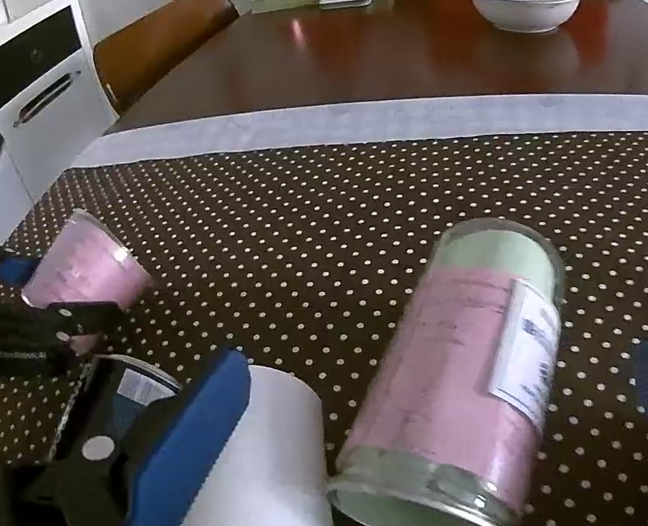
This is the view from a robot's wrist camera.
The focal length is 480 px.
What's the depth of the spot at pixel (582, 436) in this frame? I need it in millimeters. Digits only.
184
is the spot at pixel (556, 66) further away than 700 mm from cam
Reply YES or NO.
NO
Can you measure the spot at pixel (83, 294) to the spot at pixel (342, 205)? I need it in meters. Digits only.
0.192
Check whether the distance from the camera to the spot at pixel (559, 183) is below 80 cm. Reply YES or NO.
YES
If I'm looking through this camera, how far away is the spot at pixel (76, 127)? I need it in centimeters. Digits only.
133.3
